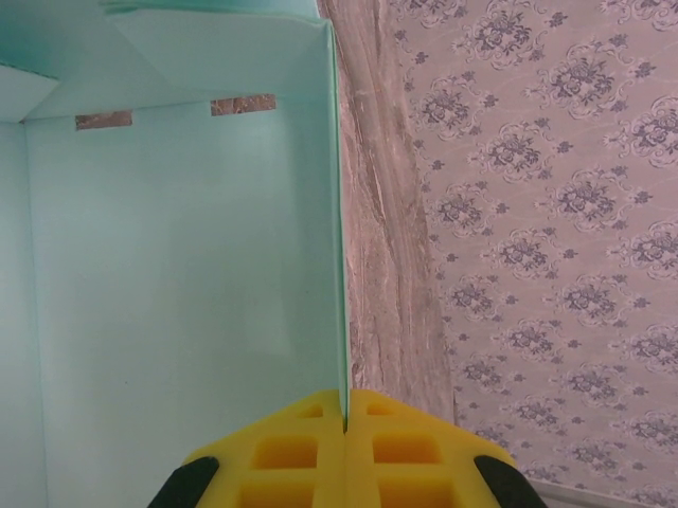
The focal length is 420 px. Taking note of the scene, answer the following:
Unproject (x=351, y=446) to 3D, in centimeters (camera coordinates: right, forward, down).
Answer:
(0.2, 6.7, 3.1)

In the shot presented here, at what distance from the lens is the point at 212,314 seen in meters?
0.125

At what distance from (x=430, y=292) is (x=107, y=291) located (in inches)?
15.74

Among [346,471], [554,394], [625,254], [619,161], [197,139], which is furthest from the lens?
[554,394]

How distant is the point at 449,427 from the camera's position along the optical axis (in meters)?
0.073

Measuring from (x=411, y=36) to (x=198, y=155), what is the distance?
38.7 centimetres

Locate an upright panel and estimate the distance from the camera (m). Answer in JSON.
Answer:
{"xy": [343, 407], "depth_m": 0.079}

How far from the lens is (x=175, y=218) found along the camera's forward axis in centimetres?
12.4

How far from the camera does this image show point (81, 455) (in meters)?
0.127

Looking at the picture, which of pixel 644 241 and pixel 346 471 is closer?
pixel 346 471

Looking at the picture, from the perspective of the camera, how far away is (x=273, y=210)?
122mm

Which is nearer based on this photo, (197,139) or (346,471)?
(346,471)

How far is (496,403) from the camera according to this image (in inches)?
22.40

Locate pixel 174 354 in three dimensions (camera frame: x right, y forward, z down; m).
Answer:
(-0.051, 0.127, 0.031)

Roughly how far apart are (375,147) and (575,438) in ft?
1.533

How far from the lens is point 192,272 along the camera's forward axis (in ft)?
0.409

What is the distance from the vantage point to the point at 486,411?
1.906ft

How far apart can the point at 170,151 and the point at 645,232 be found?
17.95 inches
